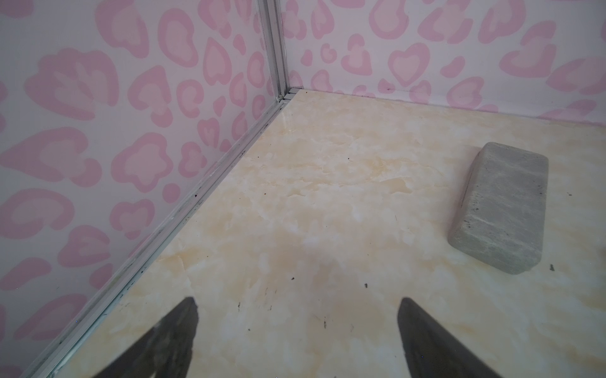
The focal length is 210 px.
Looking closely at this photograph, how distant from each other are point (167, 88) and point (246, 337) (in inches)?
13.59

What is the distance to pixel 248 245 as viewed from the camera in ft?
0.915

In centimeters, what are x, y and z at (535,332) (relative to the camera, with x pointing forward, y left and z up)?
(19.0, -21.6, -12.1)

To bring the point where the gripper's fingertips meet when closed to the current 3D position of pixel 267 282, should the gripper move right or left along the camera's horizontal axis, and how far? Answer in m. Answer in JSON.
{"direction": "left", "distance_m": 0.031}

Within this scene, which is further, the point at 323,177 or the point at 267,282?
the point at 323,177

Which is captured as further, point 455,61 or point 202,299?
point 455,61

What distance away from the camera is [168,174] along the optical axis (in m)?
0.366

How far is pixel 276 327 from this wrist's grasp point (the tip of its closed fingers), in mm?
150

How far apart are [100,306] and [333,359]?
30.0 cm

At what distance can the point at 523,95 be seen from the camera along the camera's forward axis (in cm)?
37.6

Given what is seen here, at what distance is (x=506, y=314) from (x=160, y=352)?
28.4 centimetres

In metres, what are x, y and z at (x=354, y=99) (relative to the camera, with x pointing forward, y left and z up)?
(0.469, -0.131, 0.185)

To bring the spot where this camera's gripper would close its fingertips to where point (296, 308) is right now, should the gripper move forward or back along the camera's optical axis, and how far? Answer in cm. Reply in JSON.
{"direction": "forward", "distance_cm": 13.2}

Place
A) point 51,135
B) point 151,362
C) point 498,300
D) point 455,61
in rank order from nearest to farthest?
1. point 151,362
2. point 498,300
3. point 51,135
4. point 455,61

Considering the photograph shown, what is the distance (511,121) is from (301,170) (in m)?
0.368

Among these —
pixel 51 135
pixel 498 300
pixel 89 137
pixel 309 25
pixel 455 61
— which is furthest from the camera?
pixel 309 25

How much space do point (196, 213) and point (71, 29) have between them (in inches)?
9.31

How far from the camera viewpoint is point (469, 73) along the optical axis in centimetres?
38.9

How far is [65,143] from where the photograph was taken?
24.6cm

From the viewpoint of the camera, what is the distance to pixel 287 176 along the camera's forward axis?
348 millimetres

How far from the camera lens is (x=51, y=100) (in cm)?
22.9

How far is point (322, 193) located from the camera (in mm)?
318

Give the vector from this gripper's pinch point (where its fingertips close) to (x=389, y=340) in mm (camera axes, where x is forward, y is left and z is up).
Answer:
(106, -90, -83)

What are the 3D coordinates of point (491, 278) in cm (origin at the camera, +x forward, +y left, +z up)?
(22.1, -20.5, -8.8)

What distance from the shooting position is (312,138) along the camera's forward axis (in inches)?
15.80

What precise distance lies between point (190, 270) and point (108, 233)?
0.148 m

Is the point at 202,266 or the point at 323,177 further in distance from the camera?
the point at 323,177
